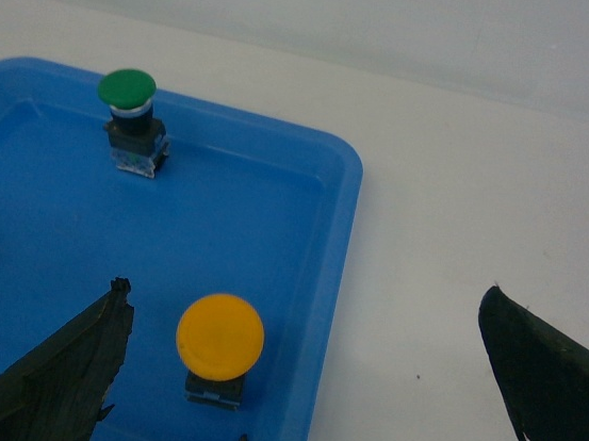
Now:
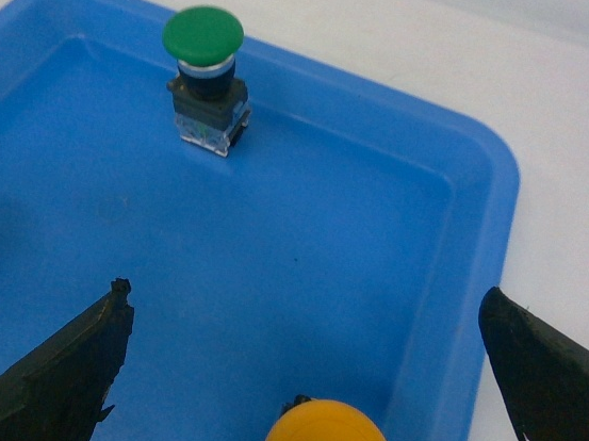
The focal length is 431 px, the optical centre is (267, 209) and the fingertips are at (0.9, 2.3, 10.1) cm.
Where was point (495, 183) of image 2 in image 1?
[346, 176]
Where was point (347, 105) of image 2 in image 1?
[242, 133]
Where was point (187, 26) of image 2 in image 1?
[115, 82]
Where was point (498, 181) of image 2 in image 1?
[348, 174]
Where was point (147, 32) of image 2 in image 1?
[84, 93]
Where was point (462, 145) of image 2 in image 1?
[324, 153]
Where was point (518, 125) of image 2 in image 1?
[369, 137]
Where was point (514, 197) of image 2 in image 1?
[359, 183]
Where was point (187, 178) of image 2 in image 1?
[124, 196]
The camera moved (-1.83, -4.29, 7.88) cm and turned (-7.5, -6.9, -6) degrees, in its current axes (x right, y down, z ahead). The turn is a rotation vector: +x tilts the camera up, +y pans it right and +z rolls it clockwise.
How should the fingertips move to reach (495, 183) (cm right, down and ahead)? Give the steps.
Same point in image 1: (346, 176)
Lens distortion: small
Without the rotation = (346, 176) rotated by (7.5, 6.9, 6) degrees = (409, 128)
Parallax in x = 409 − 495 = -86 px
Pixels from centre = 409 − 267 = 142 px
Depth = (focal length × move right − pixels from centre × move ahead) / parallax = (431 × (-1.83) − 142 × 7.88) / (-86) = (-788.73 − 1118.96) / (-86) = -1907.69 / (-86) = 22.2 cm
Right of the camera = (x − centre x) × depth / focal length = (495 − 267) × 22.2 / 431 = 11.7 cm
Down from the camera = (y − centre y) × depth / focal length = (183 − 209) × 22.2 / 431 = -1.3 cm
Offset = (right, down, depth) − fingertips = (11.7, -1.3, 22.2) − (0.9, 2.3, 10.1) = (10.8, -3.6, 12.1) cm
Would the fingertips close on that exact spot? no
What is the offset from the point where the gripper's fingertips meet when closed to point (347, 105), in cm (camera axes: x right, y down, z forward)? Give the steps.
Same point in image 1: (242, 133)
Lens distortion: small
Without the rotation = (242, 133) rotated by (7.5, 6.9, 6) degrees = (305, 73)
Parallax in x = 305 − 347 = -42 px
Pixels from centre = 305 − 267 = 38 px
Depth = (focal length × move right − pixels from centre × move ahead) / parallax = (431 × (-1.83) − 38 × 7.88) / (-42) = (-788.73 − 299.44) / (-42) = -1088.17 / (-42) = 25.9 cm
Right of the camera = (x − centre x) × depth / focal length = (347 − 267) × 25.9 / 431 = 4.8 cm
Down from the camera = (y − centre y) × depth / focal length = (105 − 209) × 25.9 / 431 = -6.2 cm
Offset = (right, down, depth) − fingertips = (4.8, -6.2, 25.9) − (0.9, 2.3, 10.1) = (3.9, -8.5, 15.8) cm
Would the fingertips close on that exact spot? no
